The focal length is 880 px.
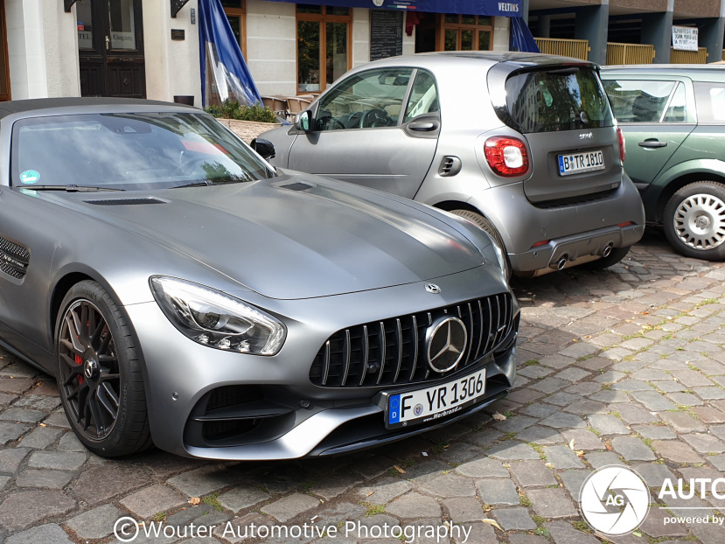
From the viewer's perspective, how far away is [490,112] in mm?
5891

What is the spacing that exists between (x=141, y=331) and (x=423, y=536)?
123 cm

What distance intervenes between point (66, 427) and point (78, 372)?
421 mm

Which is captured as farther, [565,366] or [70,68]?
[70,68]

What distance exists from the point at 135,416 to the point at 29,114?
2021 millimetres

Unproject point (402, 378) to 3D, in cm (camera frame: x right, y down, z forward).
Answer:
(15, 40, 335)

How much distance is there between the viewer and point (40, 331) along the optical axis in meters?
3.74

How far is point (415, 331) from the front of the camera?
334cm

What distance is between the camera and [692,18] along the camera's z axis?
3162cm

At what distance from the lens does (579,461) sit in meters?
3.64

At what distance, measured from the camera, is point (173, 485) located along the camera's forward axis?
3.29m

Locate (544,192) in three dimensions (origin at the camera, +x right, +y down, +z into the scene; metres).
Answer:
(1.19, -0.52, 5.88)

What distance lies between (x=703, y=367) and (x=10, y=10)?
13.0m

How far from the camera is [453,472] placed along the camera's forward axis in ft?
11.5

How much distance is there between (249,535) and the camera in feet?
9.73

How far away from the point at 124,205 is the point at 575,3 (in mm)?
23677

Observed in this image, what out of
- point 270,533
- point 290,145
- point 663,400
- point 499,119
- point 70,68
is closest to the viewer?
point 270,533

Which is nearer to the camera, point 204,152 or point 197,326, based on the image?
point 197,326

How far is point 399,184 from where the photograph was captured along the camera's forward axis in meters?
6.24

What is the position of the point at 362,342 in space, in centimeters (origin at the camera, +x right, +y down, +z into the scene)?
(0, 26, 321)

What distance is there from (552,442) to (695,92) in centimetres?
507

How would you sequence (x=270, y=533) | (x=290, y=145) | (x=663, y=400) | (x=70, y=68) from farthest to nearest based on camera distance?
1. (x=70, y=68)
2. (x=290, y=145)
3. (x=663, y=400)
4. (x=270, y=533)

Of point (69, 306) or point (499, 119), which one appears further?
point (499, 119)
